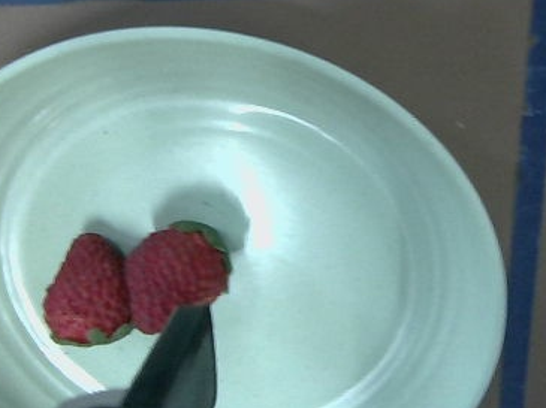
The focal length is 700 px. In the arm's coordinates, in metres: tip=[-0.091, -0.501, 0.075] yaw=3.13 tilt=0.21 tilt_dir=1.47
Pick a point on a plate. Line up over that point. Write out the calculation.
Plate: at (358, 320)
Going straight down, the gripper lands at: (416, 190)
Error right in the image ≈ -0.020 m
Error up in the image ≈ -0.055 m
Image right, in the arm's axes = (cos(yaw), sin(yaw)) = (cos(3.13), sin(3.13)) = (-1.000, 0.012)
Image up, in the arm's axes = (-sin(yaw), cos(yaw)) = (-0.012, -1.000)
Move = error right · image right + error up · image up = -0.020 · (-1.000, 0.012) + (-0.055) · (-0.012, -1.000) = (0.021, 0.055) m
Target = tip + move = (-0.091, -0.501) + (0.021, 0.055) = (-0.070, -0.446) m
Length of the move = √(0.021² + 0.055²) = 0.059 m
Lined up before moving (within 0.02 m)? 0.059 ≥ 0.02, so no
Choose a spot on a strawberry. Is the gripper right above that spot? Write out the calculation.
Strawberry: at (86, 298)
Going straight down, the gripper lands at: (416, 190)
Error right in the image ≈ -0.104 m
Error up in the image ≈ -0.029 m
Image right, in the arm's axes = (cos(yaw), sin(yaw)) = (cos(3.13), sin(3.13)) = (-1.000, 0.012)
Image up, in the arm's axes = (-sin(yaw), cos(yaw)) = (-0.012, -1.000)
Move = error right · image right + error up · image up = -0.104 · (-1.000, 0.012) + (-0.029) · (-0.012, -1.000) = (0.104, 0.028) m
Target = tip + move = (-0.091, -0.501) + (0.104, 0.028) = (0.013, -0.473) m
Length of the move = √(0.104² + 0.028²) = 0.108 m
Lined up (within 0.02 m)? 0.108 ≥ 0.02, so no
